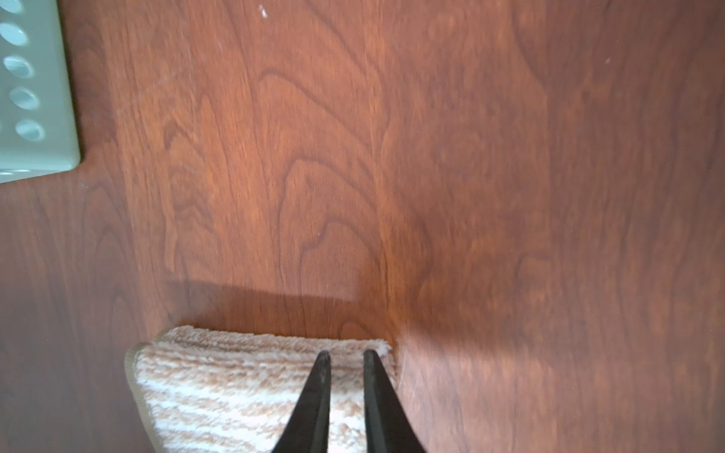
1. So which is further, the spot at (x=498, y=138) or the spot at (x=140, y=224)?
the spot at (x=140, y=224)
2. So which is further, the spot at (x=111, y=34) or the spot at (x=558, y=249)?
the spot at (x=111, y=34)
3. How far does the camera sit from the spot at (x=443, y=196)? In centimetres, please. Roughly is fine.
11 centimeters
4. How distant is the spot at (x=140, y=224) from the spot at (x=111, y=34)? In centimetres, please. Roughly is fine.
10 centimeters
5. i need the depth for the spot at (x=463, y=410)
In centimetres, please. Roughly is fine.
11 centimeters
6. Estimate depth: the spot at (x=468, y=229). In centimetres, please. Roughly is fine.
10 centimeters
